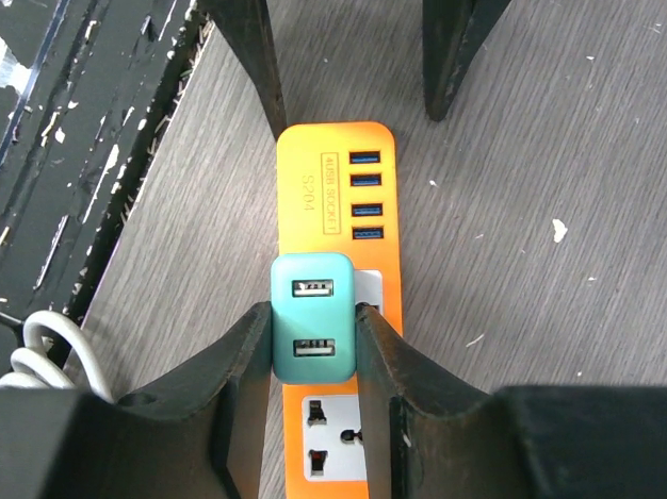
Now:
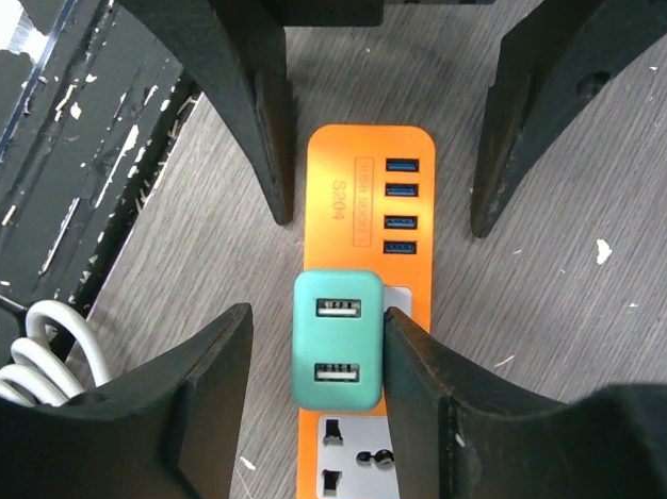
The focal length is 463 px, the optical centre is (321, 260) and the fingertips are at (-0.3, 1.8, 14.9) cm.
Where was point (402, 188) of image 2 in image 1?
[366, 179]
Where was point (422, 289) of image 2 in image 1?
[391, 272]
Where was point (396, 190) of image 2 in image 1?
[361, 181]
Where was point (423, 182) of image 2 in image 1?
[385, 172]
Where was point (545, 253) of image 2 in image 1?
[504, 236]
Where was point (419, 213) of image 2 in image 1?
[383, 200]
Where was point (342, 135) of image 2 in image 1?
[308, 134]
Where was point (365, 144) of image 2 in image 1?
[330, 140]
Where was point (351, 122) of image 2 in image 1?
[315, 122]
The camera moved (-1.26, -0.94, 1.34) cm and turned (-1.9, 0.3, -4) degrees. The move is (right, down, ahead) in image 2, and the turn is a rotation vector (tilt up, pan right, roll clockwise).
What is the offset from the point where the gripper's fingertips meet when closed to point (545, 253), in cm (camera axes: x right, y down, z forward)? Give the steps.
Match in image 1: (504, 236)
Lens distortion: small
Corrected for the turn = (504, 236) rotated by (1.9, -0.3, 4) degrees = (503, 233)
Disparity in x = 503 - 545 = -42 px
Pixels from centre = 503 - 321 = 182 px
Depth = (focal length · move right - pixels from centre · move ahead) / disparity = (463 · (-1.26) - 182 · 1.34) / (-42) = (-583.38 - 243.88) / (-42) = -827.26 / (-42) = 19.7 cm
Right of the camera = (x - centre x) · depth / focal length = (545 - 321) · 19.7 / 463 = 9.5 cm
Down from the camera = (y - centre y) · depth / focal length = (253 - 260) · 19.7 / 463 = -0.3 cm
Offset = (right, down, depth) - fingertips = (9.5, -0.3, 19.7) - (-0.3, 1.8, 14.9) = (9.8, -2.1, 4.8) cm
Between the fingers? no
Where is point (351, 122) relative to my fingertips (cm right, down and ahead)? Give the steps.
Match in image 1: (315, 122)
Lens distortion: small
Corrected for the turn = (315, 122) rotated by (1.9, -0.3, 4) degrees = (323, 105)
Disparity in x = 323 - 351 = -28 px
Pixels from centre = 323 - 321 = 2 px
Depth = (focal length · move right - pixels from centre · move ahead) / disparity = (463 · (-1.26) - 2 · 1.34) / (-28) = (-583.38 - 2.68) / (-28) = -586.06 / (-28) = 20.9 cm
Right of the camera = (x - centre x) · depth / focal length = (351 - 321) · 20.9 / 463 = 1.4 cm
Down from the camera = (y - centre y) · depth / focal length = (122 - 260) · 20.9 / 463 = -6.2 cm
Offset = (right, down, depth) - fingertips = (1.4, -6.2, 20.9) - (-0.3, 1.8, 14.9) = (1.7, -8.0, 6.0) cm
Between the fingers? no
